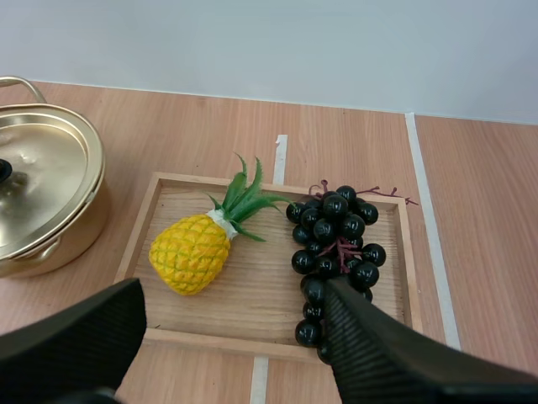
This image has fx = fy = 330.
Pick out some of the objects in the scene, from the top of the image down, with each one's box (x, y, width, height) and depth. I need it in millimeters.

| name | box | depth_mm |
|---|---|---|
| gold metal pot | [0, 77, 109, 200] | 265 |
| yellow toy pineapple | [149, 156, 140, 139] | 250 |
| wooden tray | [115, 173, 307, 189] | 288 |
| black grape bunch | [286, 180, 100, 184] | 276 |

